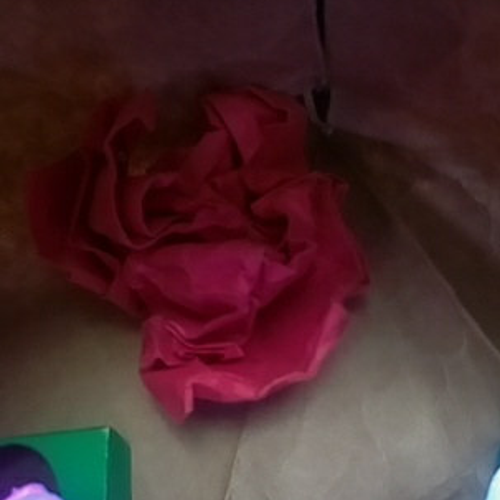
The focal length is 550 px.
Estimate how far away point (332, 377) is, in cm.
11.2
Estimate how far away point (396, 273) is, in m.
0.117
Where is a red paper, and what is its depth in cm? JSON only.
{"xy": [228, 246], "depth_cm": 8.4}
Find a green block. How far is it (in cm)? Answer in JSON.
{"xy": [88, 459], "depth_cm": 10.0}
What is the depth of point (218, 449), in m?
0.110
